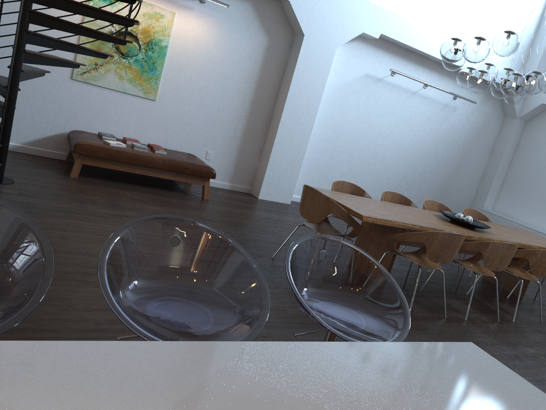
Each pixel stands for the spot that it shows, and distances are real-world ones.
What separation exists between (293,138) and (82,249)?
4376 millimetres

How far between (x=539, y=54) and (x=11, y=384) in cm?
1072

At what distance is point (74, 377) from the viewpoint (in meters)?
0.91

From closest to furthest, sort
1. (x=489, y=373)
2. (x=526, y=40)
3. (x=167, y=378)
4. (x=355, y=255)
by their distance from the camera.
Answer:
1. (x=167, y=378)
2. (x=489, y=373)
3. (x=355, y=255)
4. (x=526, y=40)

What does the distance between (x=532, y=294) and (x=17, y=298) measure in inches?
266

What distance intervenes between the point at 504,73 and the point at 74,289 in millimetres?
4638

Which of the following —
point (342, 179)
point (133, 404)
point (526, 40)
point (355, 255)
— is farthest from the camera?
point (526, 40)

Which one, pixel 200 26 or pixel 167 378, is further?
pixel 200 26

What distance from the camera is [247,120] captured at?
729 cm

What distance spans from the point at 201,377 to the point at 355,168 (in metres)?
7.71

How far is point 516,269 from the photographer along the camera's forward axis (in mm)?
5408

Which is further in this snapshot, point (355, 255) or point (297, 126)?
point (297, 126)

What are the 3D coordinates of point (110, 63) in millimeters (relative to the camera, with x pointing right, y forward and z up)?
(-2124, 6185, 1852)

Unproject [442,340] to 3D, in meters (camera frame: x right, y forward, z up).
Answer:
(1.40, 3.92, -1.13)

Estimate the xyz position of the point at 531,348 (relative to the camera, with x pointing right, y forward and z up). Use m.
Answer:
(2.38, 4.36, -1.32)

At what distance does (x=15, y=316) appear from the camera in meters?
1.10

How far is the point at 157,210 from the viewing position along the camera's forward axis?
5.25 meters

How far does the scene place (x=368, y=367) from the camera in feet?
4.19

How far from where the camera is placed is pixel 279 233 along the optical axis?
5.80 m

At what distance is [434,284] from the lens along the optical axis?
218 inches

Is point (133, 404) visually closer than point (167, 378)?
Yes

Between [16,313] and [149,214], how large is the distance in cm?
397

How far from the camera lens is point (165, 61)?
21.3ft
